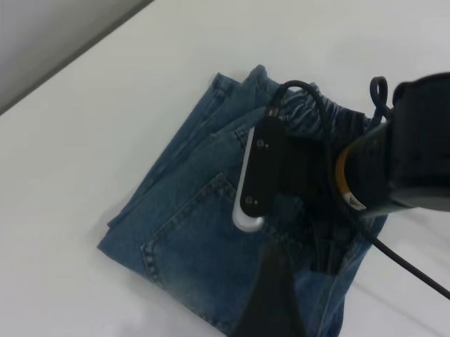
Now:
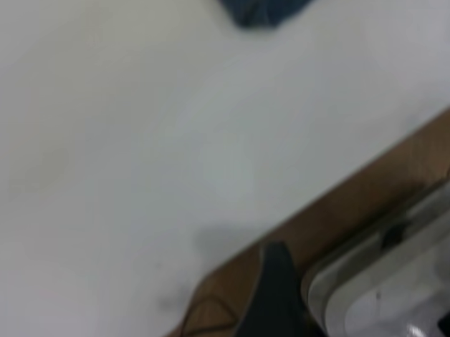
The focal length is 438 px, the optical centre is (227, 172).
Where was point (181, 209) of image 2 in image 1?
out of view
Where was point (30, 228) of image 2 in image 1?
out of view
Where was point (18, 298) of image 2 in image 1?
out of view
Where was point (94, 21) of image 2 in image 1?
out of view
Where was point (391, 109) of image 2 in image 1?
out of view
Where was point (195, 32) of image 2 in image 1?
out of view
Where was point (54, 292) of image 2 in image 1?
out of view
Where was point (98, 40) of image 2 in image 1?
out of view
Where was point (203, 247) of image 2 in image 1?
out of view
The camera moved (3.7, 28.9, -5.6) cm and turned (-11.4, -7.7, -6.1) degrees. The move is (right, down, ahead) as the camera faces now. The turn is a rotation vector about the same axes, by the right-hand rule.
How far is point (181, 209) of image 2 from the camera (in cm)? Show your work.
Match in image 1: out of view, so can't triangulate
Depth by eye ≈ 41.5 cm
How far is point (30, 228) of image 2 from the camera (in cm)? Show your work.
Match in image 1: out of view, so can't triangulate
Depth by eye ≈ 40.6 cm
